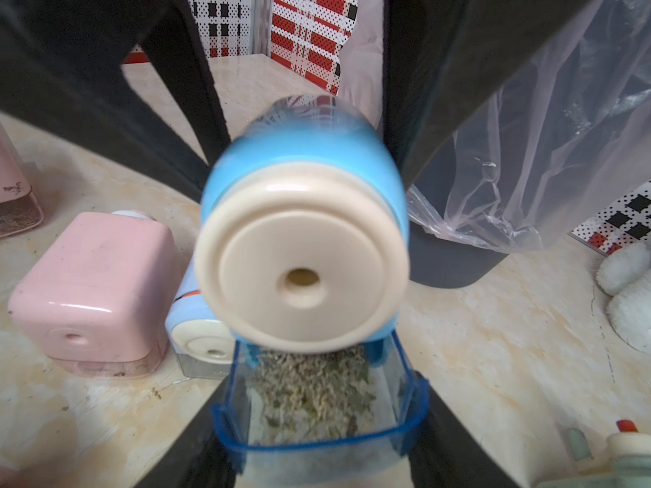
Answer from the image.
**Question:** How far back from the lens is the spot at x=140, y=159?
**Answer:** 0.066m

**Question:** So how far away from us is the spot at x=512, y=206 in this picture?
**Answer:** 0.201m

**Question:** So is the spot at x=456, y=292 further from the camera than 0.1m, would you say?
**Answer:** yes

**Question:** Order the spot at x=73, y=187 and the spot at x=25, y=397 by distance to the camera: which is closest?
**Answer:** the spot at x=25, y=397

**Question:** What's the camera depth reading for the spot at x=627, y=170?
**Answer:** 0.178m

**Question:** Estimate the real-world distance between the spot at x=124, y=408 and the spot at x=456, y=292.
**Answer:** 0.310m

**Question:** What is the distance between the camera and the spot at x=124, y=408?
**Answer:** 0.169m

